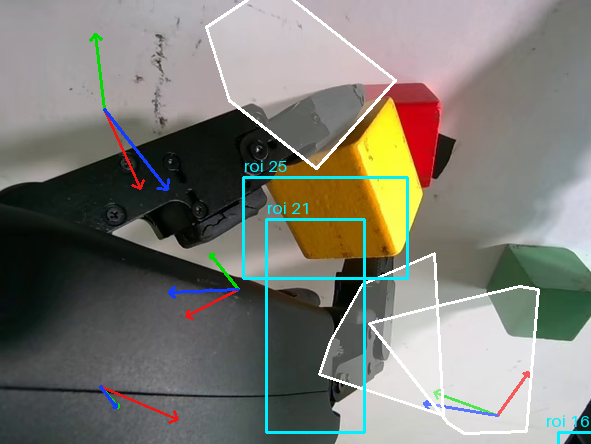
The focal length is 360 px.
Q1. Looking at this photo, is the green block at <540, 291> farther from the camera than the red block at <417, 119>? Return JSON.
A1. {"estimate": true}

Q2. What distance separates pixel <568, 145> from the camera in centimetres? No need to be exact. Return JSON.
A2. {"estimate_cm": 23}

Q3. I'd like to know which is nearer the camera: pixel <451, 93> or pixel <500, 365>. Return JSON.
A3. {"estimate": "pixel <451, 93>"}

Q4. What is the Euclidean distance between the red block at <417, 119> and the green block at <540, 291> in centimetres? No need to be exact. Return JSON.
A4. {"estimate_cm": 15}

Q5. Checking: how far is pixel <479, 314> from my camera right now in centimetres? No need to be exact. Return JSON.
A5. {"estimate_cm": 30}

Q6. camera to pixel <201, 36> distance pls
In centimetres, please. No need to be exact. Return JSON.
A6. {"estimate_cm": 21}

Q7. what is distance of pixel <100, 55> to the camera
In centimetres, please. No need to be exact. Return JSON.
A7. {"estimate_cm": 22}

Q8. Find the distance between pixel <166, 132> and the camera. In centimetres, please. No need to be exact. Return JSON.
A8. {"estimate_cm": 25}

